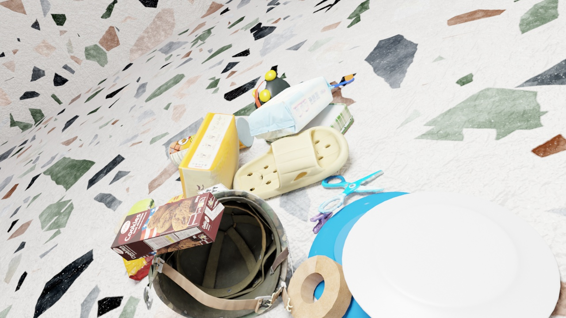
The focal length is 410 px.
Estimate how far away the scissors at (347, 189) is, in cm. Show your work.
Edges: (321, 213), (381, 188)
Actual size across the view ≈ 11.5 cm
Size in the image = √((381 - 321)² + (213 - 188)²) = 65 px
Distance = focal length · actual size / size in the image = 410 · 11.5 / 65 = 72.5 cm
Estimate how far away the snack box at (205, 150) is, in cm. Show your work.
Edges: (208, 112), (208, 187)
Actual size across the view ≈ 15.8 cm
Size in the image = 187 - 112 = 75 px
Distance = focal length · actual size / size in the image = 410 · 15.8 / 75 = 86.4 cm
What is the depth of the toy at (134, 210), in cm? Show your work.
Edges: (114, 229), (153, 201)
Actual size across the view ≈ 11.6 cm
Size in the image = √((153 - 114)² + (229 - 201)²) = 48 px
Distance = focal length · actual size / size in the image = 410 · 11.6 / 48 = 99.1 cm
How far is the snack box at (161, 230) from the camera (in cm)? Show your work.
Edges: (112, 244), (222, 214)
Actual size across the view ≈ 14.2 cm
Size in the image = √((222 - 112)² + (244 - 214)²) = 114 px
Distance = focal length · actual size / size in the image = 410 · 14.2 / 114 = 51.1 cm
